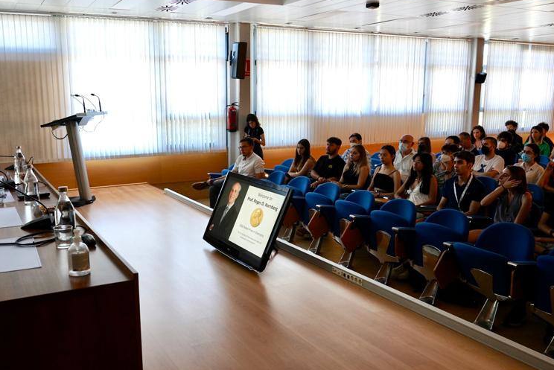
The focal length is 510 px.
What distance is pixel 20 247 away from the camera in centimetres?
270

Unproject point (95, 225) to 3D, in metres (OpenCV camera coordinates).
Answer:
(-2.49, 0.56, 6.77)

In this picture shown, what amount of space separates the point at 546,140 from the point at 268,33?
6.47m

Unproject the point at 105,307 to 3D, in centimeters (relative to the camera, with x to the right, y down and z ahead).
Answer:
(-73, 52, 209)

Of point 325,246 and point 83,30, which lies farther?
point 83,30

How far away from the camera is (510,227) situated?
417 centimetres

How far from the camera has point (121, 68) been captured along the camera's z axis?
387 inches

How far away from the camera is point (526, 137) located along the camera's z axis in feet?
53.3

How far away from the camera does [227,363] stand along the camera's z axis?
3.23 m

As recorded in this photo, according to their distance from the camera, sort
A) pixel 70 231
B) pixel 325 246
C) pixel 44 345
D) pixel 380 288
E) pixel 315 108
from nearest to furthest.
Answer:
pixel 44 345
pixel 70 231
pixel 380 288
pixel 325 246
pixel 315 108

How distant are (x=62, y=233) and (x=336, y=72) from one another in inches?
419

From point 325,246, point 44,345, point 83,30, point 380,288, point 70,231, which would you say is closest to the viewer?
point 44,345

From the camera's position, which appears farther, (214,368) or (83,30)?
(83,30)

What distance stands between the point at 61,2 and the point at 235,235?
5.58 m

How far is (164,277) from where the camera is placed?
4744 mm

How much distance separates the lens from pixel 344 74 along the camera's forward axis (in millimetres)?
12779

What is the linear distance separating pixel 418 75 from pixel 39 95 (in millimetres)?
9637

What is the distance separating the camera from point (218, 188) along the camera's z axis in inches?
293

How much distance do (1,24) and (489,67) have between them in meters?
12.9

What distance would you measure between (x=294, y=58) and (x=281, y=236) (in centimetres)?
626

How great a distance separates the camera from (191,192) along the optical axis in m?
10.1

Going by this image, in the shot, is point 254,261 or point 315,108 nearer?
point 254,261

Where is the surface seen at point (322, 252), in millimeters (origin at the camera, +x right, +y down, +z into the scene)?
(547, 837, 6290)
